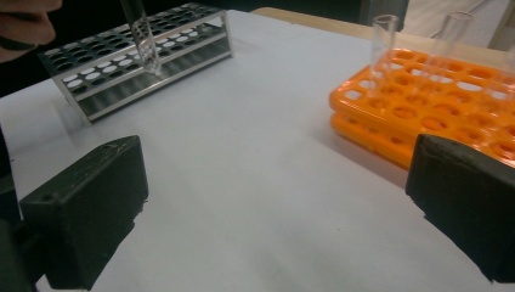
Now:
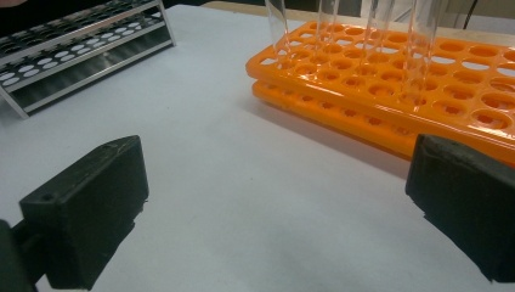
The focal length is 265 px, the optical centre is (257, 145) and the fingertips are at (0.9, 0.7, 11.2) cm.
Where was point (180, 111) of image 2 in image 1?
[247, 135]
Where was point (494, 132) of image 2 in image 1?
out of view
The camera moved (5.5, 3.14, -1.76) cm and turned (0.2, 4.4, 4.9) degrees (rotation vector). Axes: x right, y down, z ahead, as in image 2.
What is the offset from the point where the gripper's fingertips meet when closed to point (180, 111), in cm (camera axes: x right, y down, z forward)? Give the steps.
Match in image 1: (247, 135)
Lens distortion: small
With the camera's turn undone = (247, 135) rotated by (-0.2, -4.4, -4.9) degrees = (226, 138)
Parallax in x = 226 - 180 = 46 px
Pixels from centre = 226 - 257 = -31 px
Depth = (focal length * move right - pixels from centre * move ahead) / parallax = (265 * 5.5 - (-31) * (-1.76)) / 46 = (1457.5 - 54.56) / 46 = 1402.94 / 46 = 30.5 cm
Right of the camera = (x - centre x) * depth / focal length = (180 - 257) * 30.5 / 265 = -8.9 cm
Down from the camera = (y - centre y) * depth / focal length = (111 - 145) * 30.5 / 265 = -3.9 cm
Offset = (right, down, depth) - fingertips = (-8.9, -3.9, 30.5) - (0.9, 0.7, 11.2) = (-9.8, -4.6, 19.3) cm
Between the fingers? no
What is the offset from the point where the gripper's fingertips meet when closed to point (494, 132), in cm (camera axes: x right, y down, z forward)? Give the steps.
Match in image 1: out of view, so can't triangulate
Depth ~ 15.6 cm
Right of the camera ~ 14.2 cm
Down from the camera ~ -0.8 cm
Offset = (right, down, depth) - fingertips = (14.2, -0.8, 15.6) - (0.9, 0.7, 11.2) = (13.3, -1.5, 4.4) cm
Between the fingers? no
